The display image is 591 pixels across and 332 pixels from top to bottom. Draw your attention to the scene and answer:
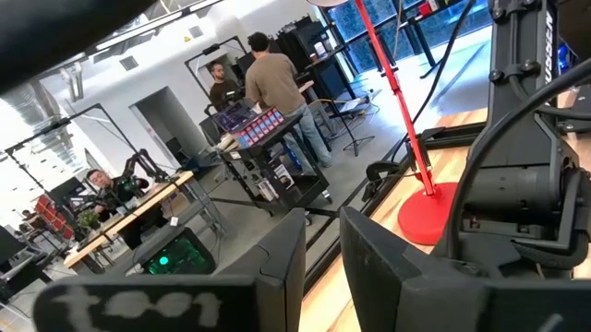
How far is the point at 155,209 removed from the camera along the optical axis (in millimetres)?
2967

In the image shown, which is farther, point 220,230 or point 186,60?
point 186,60

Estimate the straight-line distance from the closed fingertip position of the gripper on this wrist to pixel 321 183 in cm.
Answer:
248.5

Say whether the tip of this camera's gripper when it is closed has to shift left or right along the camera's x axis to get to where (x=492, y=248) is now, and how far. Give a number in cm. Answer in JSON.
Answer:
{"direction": "right", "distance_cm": 11.3}

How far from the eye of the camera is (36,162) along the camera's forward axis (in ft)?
11.747

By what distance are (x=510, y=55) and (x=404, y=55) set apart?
514.1 cm

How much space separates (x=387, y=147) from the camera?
3.050 meters

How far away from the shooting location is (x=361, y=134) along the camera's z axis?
3.764m

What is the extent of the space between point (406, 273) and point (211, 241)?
10.858ft

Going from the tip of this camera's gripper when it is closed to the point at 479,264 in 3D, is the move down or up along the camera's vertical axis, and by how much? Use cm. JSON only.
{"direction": "down", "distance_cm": 3.9}

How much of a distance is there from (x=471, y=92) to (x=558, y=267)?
3.313 m

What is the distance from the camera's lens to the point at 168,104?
15.768 ft

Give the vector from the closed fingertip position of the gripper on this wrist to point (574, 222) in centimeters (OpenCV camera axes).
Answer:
(16.3, 1.5, 7.5)

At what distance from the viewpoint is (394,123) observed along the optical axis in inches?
137.96

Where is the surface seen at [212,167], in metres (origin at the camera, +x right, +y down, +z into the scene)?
(-1.462, -0.027, 5.167)

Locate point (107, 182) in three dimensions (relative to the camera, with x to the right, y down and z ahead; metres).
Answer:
(-1.791, 0.125, 2.798)

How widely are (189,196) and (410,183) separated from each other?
9.379ft

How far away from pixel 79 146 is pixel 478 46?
5.599 m

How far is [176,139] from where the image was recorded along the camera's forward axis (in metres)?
4.914

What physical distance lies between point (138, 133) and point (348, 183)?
11.732ft

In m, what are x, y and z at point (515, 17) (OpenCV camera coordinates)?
(0.191, -0.132, 0.259)

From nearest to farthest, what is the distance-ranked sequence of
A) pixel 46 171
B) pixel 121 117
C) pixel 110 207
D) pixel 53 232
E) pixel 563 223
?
1. pixel 563 223
2. pixel 110 207
3. pixel 53 232
4. pixel 46 171
5. pixel 121 117

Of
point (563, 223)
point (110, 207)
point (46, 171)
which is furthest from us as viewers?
point (46, 171)

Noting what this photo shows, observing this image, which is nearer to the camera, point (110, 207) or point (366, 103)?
point (110, 207)

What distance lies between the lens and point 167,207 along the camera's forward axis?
3112 millimetres

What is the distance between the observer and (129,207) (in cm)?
268.8

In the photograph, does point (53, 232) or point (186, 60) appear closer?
point (53, 232)
